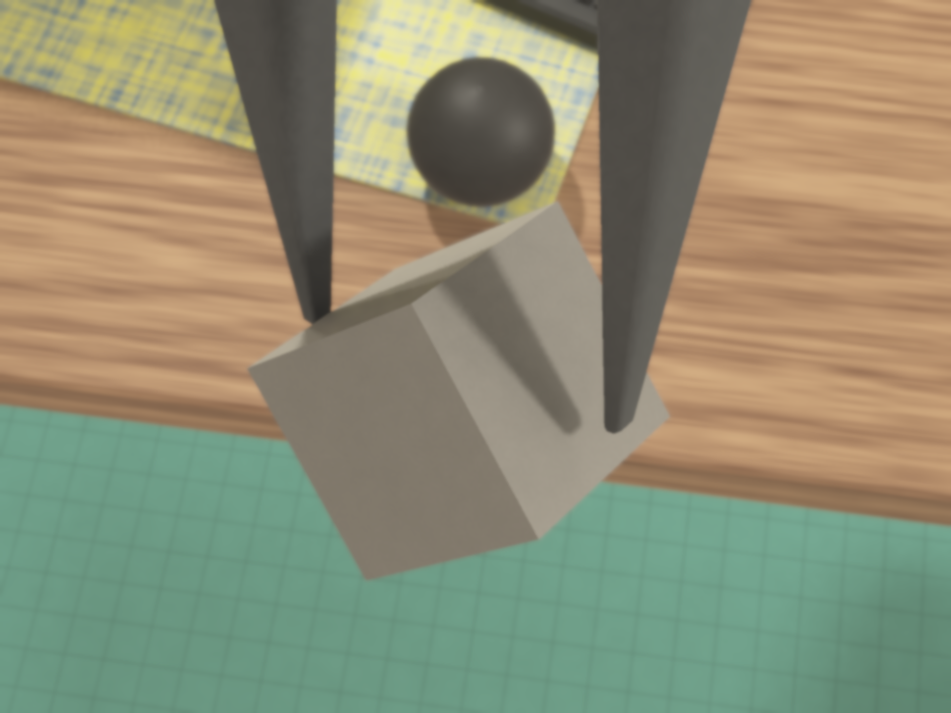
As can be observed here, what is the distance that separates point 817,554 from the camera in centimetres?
143.7

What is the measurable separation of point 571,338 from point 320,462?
56mm

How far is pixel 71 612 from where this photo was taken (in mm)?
1432

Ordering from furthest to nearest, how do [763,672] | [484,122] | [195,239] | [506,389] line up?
[763,672]
[195,239]
[484,122]
[506,389]

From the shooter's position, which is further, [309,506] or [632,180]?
[309,506]

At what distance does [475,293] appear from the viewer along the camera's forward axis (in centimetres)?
34.1

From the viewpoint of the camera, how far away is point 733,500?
1.459m

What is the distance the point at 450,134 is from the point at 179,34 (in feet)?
0.490

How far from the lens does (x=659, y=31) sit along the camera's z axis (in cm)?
28.6

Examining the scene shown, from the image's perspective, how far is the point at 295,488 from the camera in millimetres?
1473

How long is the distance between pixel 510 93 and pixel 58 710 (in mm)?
889

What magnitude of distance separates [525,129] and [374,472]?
0.327 meters

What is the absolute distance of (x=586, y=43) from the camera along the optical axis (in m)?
0.732

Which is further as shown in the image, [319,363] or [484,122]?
[484,122]

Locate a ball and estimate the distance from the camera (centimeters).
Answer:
(480, 132), 65.7 centimeters

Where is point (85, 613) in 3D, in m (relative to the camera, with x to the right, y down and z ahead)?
(-0.308, 0.203, 1.431)

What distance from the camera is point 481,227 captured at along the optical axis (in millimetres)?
703

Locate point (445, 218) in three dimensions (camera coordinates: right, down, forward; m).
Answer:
(-0.012, -0.054, 0.705)
